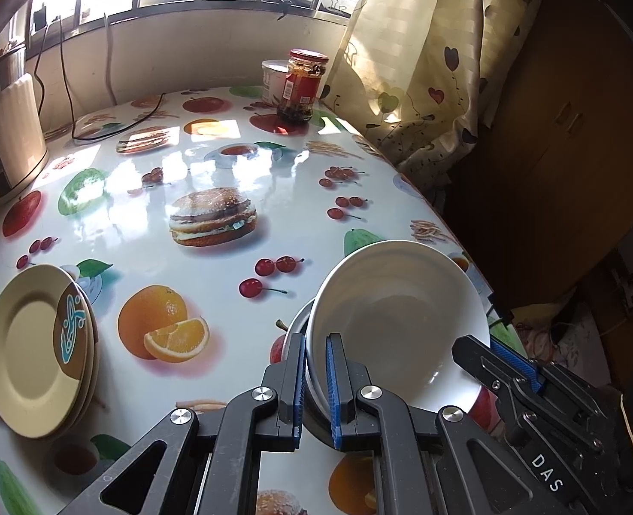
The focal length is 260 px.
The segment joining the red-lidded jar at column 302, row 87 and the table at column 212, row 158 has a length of 19.8 centimetres.
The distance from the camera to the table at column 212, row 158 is 31.9 centimetres.
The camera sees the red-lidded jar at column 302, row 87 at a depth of 37.6 centimetres.
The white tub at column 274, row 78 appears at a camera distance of 41.3 centimetres.
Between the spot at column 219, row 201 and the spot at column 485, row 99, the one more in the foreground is the spot at column 219, row 201.
